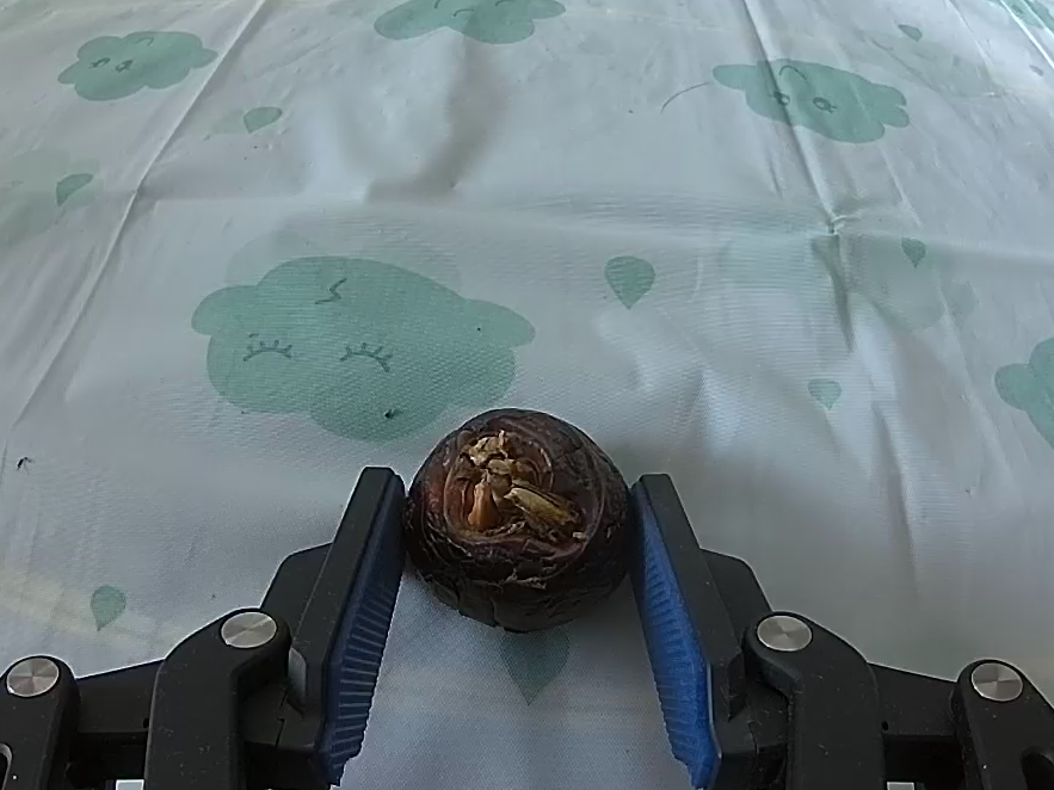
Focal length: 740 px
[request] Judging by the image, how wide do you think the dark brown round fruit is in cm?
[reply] From the image, the width of the dark brown round fruit is estimated at 3.5 cm.
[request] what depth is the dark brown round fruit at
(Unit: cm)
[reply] The camera is separated from the dark brown round fruit by 10.6 cm.
